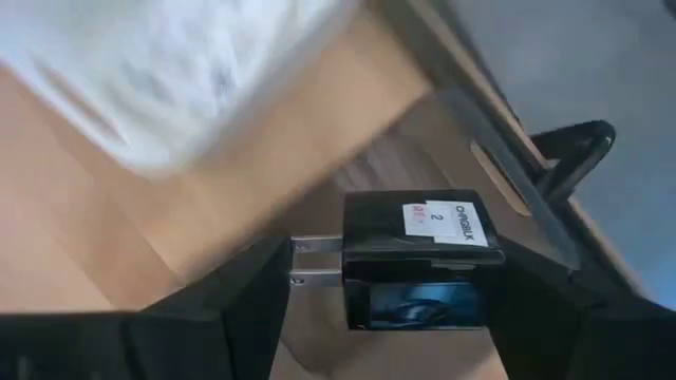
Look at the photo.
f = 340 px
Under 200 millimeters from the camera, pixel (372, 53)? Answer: no
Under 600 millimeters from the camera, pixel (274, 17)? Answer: yes
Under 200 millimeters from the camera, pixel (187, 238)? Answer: no
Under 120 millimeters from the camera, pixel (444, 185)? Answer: no
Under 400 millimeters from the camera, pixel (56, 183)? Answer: yes
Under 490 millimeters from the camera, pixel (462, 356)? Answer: yes
